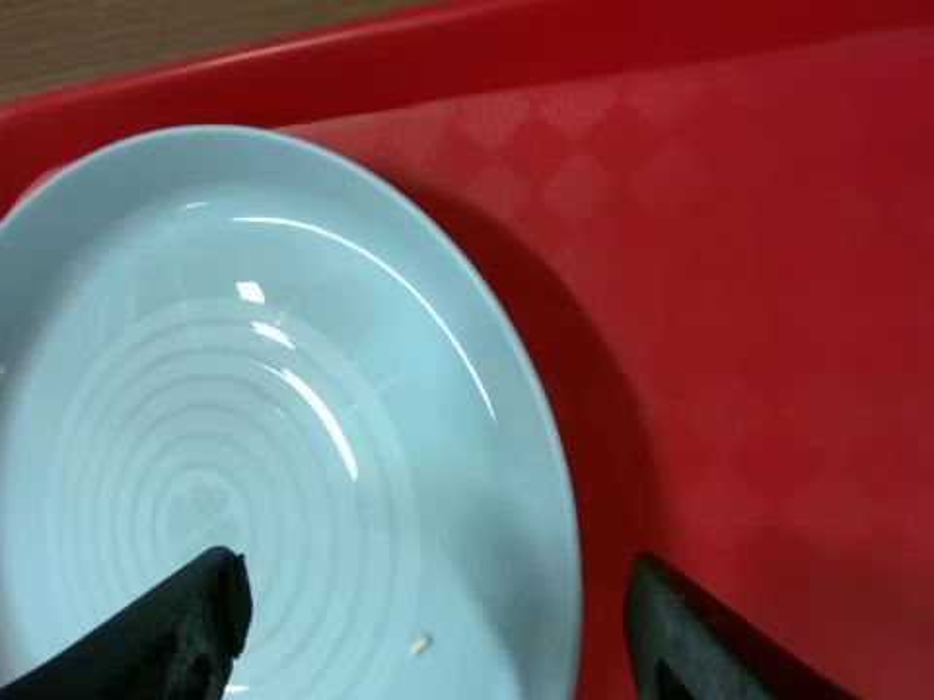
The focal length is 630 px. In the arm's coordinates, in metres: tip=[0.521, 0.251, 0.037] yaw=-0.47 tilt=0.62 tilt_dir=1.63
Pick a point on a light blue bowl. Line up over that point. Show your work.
Light blue bowl: at (226, 370)
Going straight down, the gripper lands at: (491, 534)
Offset right in the image: about -0.068 m
Offset up in the image: about 0.035 m
Image right, in the arm's axes = (cos(yaw), sin(yaw)) = (cos(-0.47), sin(-0.47)) = (0.892, -0.453)
Image up, in the arm's axes = (-sin(yaw), cos(yaw)) = (0.453, 0.892)
Move = offset right * image right + offset up * image up = -0.068 * (0.892, -0.453) + 0.035 * (0.453, 0.892) = (-0.045, 0.062) m
New position = tip + move = (0.521, 0.251) + (-0.045, 0.062) = (0.476, 0.313) m
Length of the move = sqrt((-0.045)^2 + 0.062^2) = 0.077 m
Lined up before the move (within 0.02 m)? 0.077 >= 0.02, so no
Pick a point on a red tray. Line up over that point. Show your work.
Red tray: at (736, 183)
Going straight down, the gripper lands at: (491, 534)
Offset right in the image: about 0.049 m
Offset up in the image: about 0.069 m
Image right, in the arm's axes = (cos(yaw), sin(yaw)) = (cos(-0.47), sin(-0.47)) = (0.892, -0.453)
Image up, in the arm's axes = (-sin(yaw), cos(yaw)) = (0.453, 0.892)
Move = offset right * image right + offset up * image up = 0.049 * (0.892, -0.453) + 0.069 * (0.453, 0.892) = (0.075, 0.039) m
New position = tip + move = (0.521, 0.251) + (0.075, 0.039) = (0.596, 0.290) m
Length of the move = sqrt(0.075^2 + 0.039^2) = 0.085 m
Lined up before the move (within 0.02 m)? 0.085 >= 0.02, so no
